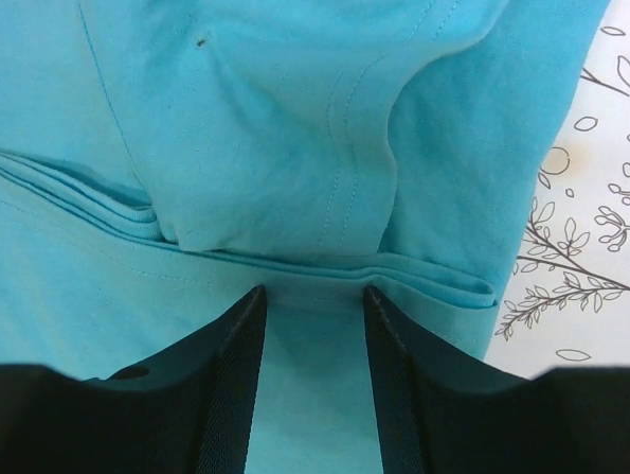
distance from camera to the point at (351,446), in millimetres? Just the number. 167
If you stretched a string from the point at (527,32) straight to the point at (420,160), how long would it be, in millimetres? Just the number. 46
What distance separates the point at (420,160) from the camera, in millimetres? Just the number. 132
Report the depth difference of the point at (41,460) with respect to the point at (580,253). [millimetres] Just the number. -102
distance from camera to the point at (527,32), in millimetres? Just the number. 118
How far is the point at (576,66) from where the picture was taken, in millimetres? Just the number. 118
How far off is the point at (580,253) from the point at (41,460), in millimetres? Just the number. 153
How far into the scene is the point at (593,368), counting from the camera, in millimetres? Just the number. 34
